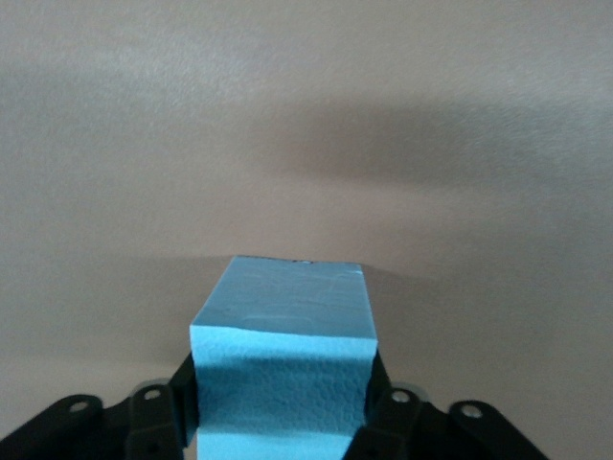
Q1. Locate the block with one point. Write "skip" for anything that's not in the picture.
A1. (x=282, y=316)

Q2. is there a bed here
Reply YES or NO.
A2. NO

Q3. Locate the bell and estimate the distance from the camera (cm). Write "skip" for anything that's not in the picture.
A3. skip

